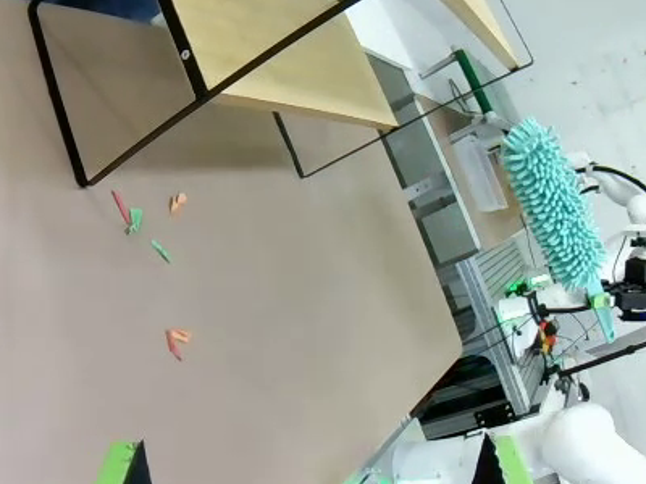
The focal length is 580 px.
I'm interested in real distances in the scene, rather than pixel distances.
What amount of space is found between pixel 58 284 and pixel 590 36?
3958mm

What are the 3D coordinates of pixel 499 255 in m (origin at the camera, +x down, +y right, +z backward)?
(0.055, 0.864, -2.759)

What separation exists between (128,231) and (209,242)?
11.5 centimetres

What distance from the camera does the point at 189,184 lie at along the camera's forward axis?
0.642m

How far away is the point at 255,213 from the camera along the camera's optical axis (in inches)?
29.03

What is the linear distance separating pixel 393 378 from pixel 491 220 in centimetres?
166.1

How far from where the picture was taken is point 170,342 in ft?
1.711

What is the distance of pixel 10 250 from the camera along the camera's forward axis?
41.3cm

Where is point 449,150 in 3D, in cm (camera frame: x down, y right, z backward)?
(-36.4, 49.9, -224.5)

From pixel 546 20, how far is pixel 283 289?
3.685 m

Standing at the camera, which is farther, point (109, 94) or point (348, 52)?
point (348, 52)

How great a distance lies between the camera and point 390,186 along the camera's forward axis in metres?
1.207

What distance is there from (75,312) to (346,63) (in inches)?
17.99

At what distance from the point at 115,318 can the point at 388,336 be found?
21.14 inches

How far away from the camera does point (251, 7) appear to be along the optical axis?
53.1cm

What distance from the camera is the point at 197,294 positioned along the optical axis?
1.911ft

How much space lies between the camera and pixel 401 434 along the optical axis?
3.700 feet

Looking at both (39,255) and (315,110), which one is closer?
(39,255)

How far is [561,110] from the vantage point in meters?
3.680

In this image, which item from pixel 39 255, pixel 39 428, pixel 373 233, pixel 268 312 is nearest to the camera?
pixel 39 428

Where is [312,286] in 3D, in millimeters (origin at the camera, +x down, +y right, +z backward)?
(60, -14, -784)

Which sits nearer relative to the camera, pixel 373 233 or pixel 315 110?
pixel 315 110

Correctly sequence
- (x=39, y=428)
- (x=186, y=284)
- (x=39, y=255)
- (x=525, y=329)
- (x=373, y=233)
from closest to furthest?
(x=39, y=428), (x=39, y=255), (x=186, y=284), (x=373, y=233), (x=525, y=329)
